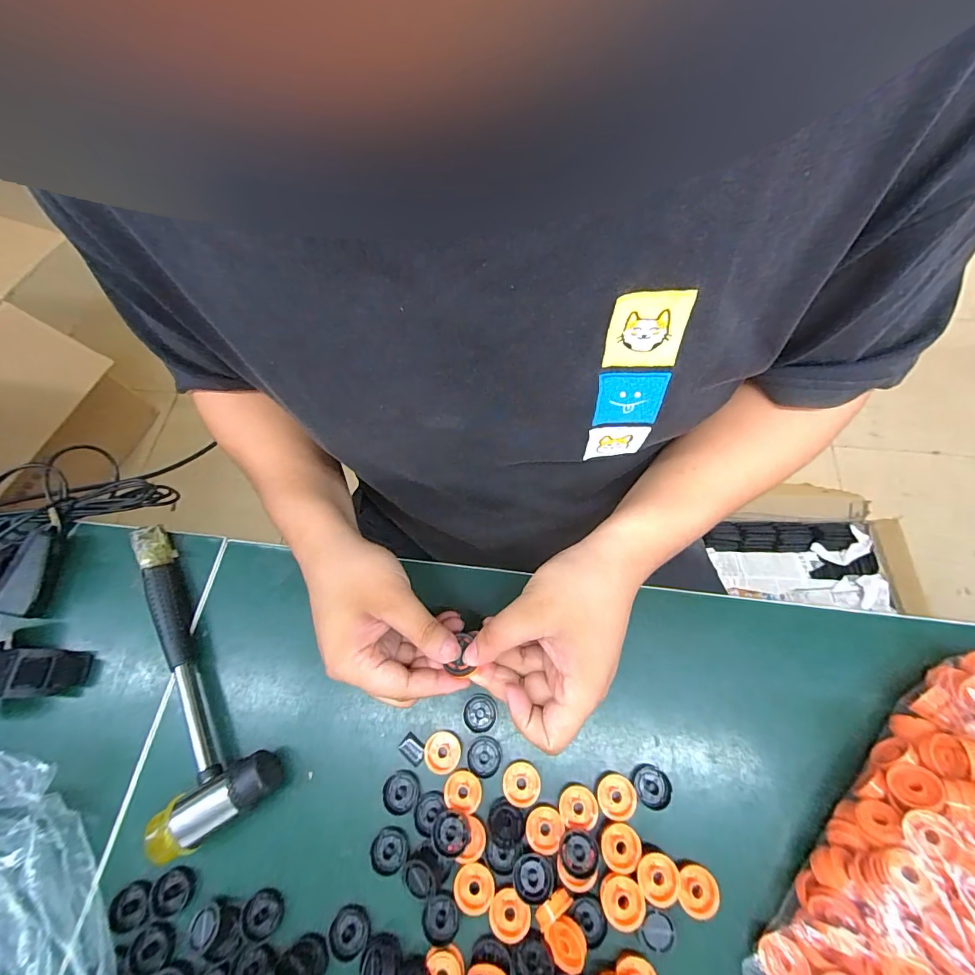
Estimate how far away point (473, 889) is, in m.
0.277
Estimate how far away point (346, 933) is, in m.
0.275
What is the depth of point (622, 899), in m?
0.266
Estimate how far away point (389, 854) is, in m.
0.290
